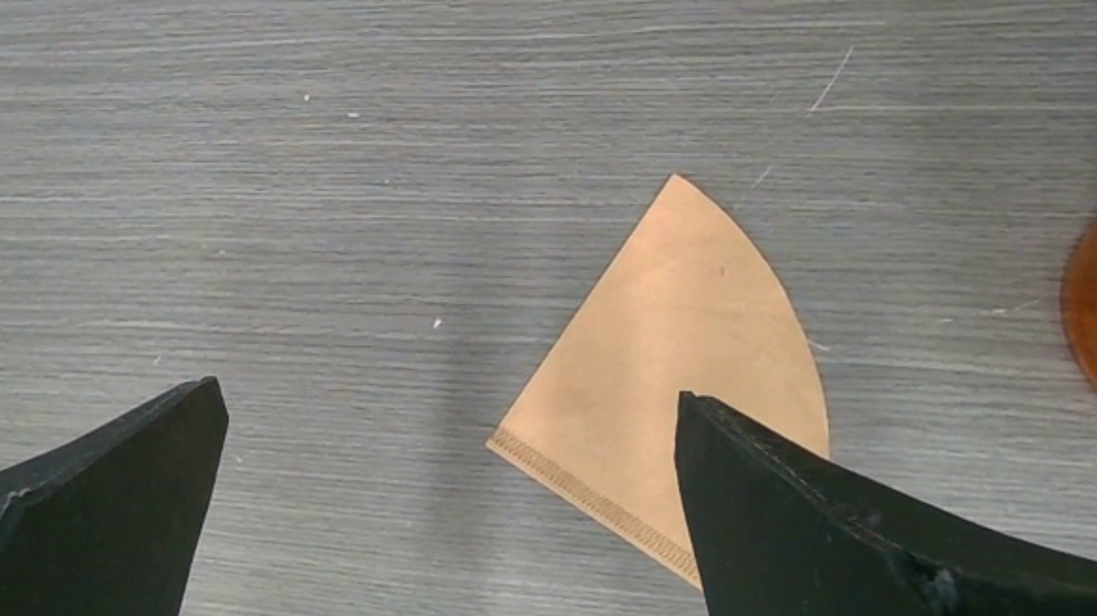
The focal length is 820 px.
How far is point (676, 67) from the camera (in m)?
0.302
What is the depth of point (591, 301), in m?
0.293
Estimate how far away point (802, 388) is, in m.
0.275
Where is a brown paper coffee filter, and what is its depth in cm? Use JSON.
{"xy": [687, 324], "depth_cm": 28.6}
